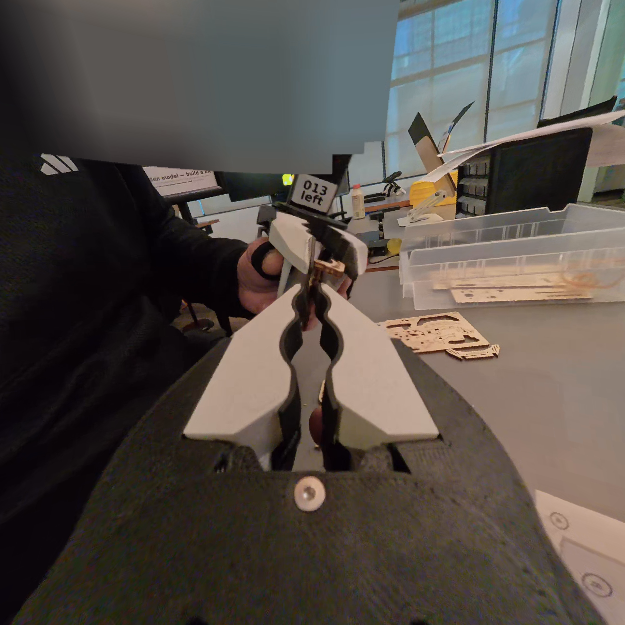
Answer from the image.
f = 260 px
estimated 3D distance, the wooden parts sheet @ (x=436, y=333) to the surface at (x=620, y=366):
165 mm
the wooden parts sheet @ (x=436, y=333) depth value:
351 mm
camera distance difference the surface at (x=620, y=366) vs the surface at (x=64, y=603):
214 mm
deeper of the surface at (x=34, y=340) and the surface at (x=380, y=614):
The surface at (x=34, y=340)
